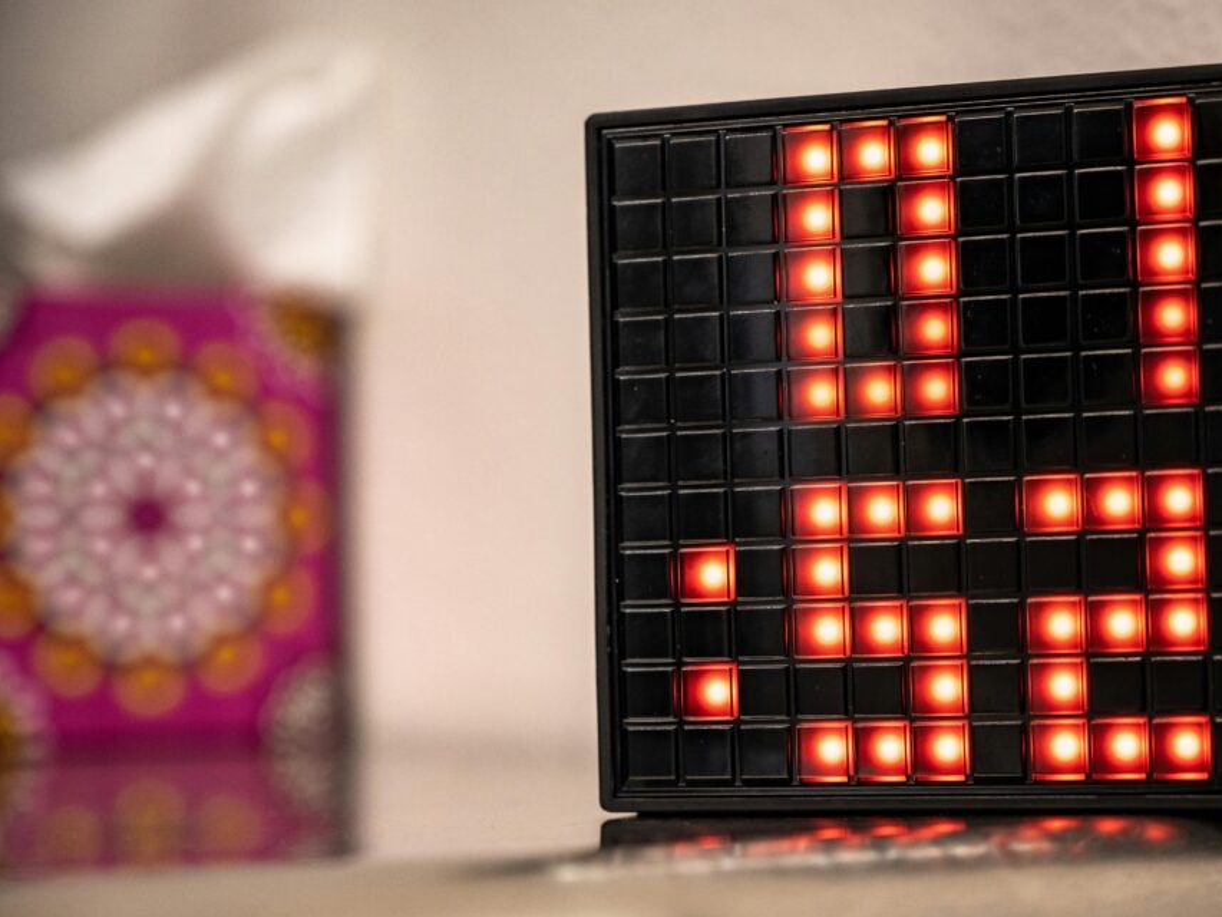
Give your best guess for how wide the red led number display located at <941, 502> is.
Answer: 9.2 centimetres, roughly.
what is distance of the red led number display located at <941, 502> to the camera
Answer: It's 31.8 centimetres away.
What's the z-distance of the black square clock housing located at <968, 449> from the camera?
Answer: That's 31.6 centimetres.
